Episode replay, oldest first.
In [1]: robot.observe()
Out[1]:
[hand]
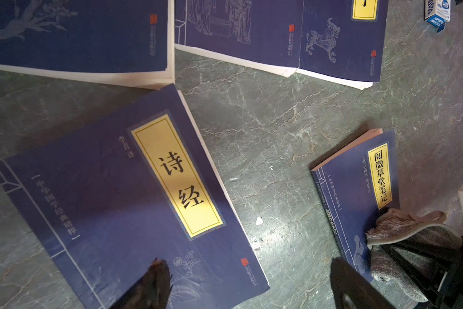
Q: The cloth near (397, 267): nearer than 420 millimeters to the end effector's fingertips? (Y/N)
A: Y
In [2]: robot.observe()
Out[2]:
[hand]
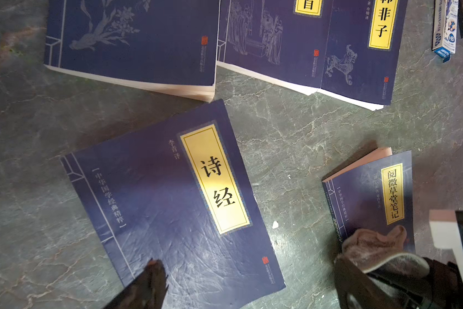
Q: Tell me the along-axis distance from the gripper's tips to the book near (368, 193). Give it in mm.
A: roughly 168 millimeters
